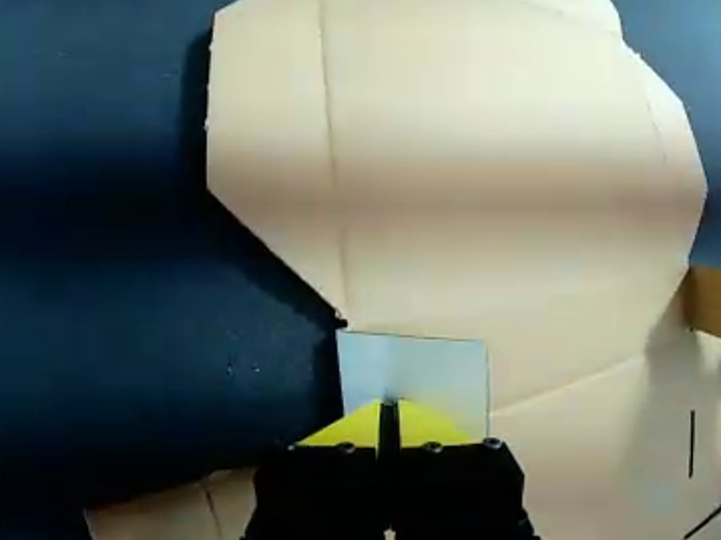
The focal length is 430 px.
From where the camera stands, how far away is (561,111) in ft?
0.520

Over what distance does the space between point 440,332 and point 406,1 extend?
0.125 metres

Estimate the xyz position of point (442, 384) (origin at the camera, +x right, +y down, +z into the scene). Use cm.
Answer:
(2.3, 3.3, 11.6)

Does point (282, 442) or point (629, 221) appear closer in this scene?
point (282, 442)

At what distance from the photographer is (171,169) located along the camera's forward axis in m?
0.114

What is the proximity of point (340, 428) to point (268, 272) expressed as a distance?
4.9cm

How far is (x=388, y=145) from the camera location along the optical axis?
0.433 ft

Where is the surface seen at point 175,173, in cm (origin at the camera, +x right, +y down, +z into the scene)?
(-5.5, -2.8, 11.4)

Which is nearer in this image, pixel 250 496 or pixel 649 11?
pixel 250 496

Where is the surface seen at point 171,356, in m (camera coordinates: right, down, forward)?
(-0.053, 0.024, 0.109)

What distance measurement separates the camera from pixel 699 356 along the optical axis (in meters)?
0.178

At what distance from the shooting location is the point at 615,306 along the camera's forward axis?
0.517 ft

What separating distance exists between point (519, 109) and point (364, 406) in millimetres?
124

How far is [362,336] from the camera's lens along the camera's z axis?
0.400ft

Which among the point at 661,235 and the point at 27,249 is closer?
the point at 27,249

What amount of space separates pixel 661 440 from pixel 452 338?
14.2cm

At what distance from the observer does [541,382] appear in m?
0.142

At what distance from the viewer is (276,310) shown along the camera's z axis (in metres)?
0.119

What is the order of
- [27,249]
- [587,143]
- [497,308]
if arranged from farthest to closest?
[587,143] > [497,308] > [27,249]

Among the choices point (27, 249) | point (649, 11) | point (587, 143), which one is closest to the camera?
point (27, 249)

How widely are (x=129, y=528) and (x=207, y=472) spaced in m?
0.034

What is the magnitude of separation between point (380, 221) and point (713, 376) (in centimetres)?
22.4

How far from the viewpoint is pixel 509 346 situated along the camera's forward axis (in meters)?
0.139
